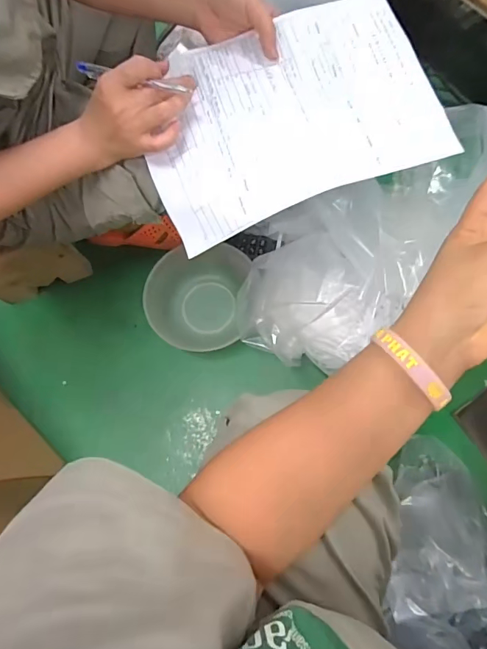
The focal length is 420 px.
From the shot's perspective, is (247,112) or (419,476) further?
(419,476)

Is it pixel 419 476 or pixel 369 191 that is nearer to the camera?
pixel 369 191

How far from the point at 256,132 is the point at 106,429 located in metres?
0.54

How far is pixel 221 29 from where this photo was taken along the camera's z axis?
428mm

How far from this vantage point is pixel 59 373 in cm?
73.0

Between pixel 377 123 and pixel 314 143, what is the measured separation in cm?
6.2

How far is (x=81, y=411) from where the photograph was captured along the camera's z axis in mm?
721

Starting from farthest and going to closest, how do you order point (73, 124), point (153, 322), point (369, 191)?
point (153, 322)
point (369, 191)
point (73, 124)

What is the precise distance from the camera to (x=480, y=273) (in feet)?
0.74

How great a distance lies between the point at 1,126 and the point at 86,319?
1.172 feet

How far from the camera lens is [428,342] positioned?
9.53 inches

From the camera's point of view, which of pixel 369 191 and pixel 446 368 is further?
pixel 369 191

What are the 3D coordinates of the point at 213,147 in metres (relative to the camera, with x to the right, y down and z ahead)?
(-0.029, -0.176, 0.412)

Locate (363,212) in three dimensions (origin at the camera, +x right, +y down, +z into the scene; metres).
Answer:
(0.153, -0.142, 0.524)

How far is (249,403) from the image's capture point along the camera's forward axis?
37.0 centimetres

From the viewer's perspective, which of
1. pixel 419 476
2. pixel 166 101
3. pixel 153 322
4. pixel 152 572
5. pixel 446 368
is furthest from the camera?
pixel 153 322

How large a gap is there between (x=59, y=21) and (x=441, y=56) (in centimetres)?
81.8

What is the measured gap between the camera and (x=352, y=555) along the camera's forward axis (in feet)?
1.10

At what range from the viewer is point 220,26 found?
0.42m

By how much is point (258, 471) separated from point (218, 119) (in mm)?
331

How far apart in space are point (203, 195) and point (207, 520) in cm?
29.3

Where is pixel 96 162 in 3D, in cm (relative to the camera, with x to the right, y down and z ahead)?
(-15.4, -17.1, 44.3)

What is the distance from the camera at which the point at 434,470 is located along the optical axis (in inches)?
23.36
